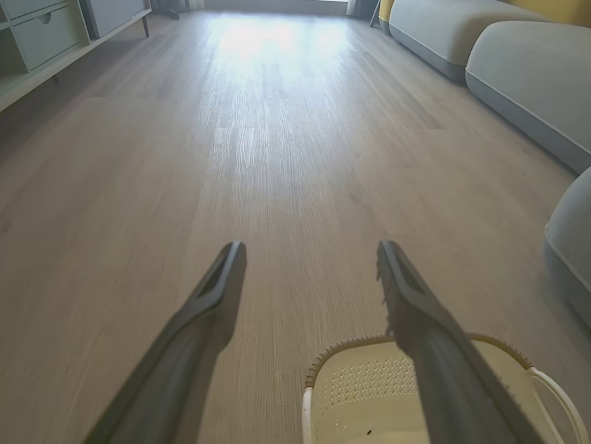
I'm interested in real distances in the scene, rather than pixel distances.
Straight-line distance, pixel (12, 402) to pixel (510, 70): 172 cm.
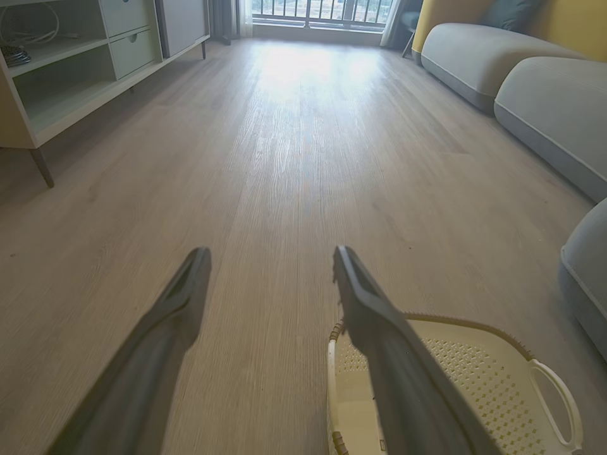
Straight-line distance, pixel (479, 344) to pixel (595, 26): 206 cm.
